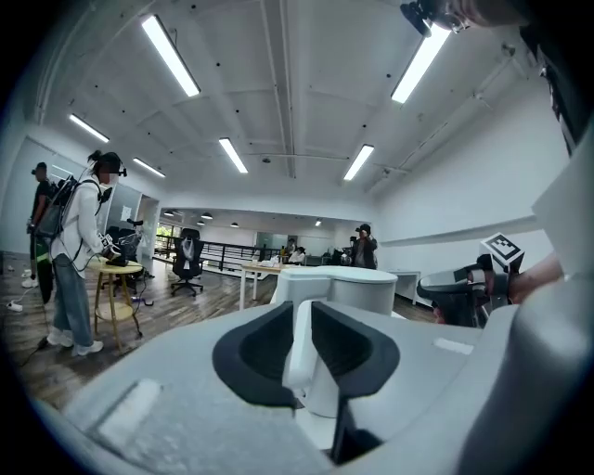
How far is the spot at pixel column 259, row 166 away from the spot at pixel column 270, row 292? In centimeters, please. 347.8 centimeters
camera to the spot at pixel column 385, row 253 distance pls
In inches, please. 141.7 inches
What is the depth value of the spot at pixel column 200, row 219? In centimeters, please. 504.9 centimeters
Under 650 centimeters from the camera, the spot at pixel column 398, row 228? yes
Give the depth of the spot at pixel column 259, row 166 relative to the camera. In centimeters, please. 386.7 centimeters
